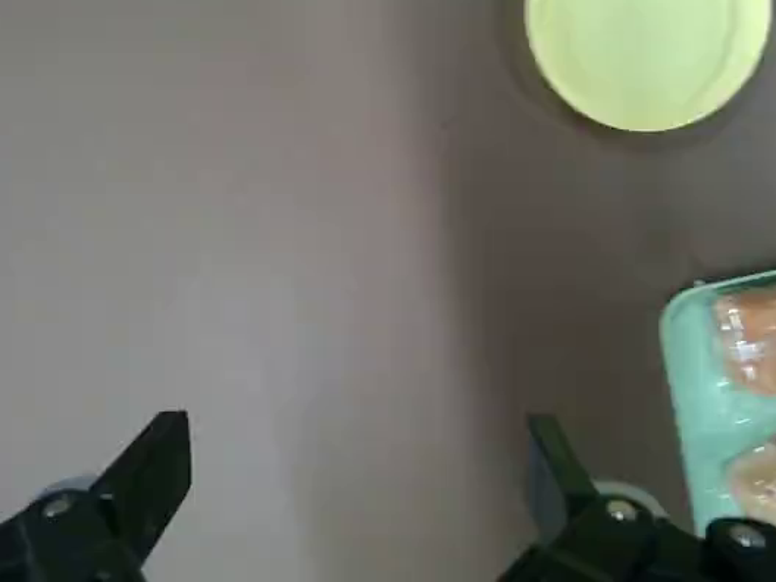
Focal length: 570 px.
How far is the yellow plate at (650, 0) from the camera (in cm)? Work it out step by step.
Real span ≈ 18.7 cm
Edges: (525, 8), (770, 8)
Span in pixels = 770 - 525 = 245 px
Depth = focal length * real span / span in pixels = 570 * 18.7 / 245 = 43.5 cm
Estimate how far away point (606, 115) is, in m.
0.445
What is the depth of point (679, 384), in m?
0.465
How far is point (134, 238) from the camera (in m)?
0.471
